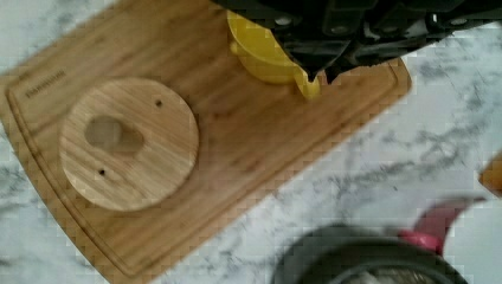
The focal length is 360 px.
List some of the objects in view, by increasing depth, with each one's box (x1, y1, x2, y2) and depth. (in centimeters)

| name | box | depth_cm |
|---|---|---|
| white plate | [444, 200, 502, 284] | 33.2 |
| round wooden lid | [59, 78, 199, 211] | 34.5 |
| wooden cutting board | [0, 0, 411, 283] | 41.1 |
| yellow cup | [227, 11, 321, 99] | 41.9 |

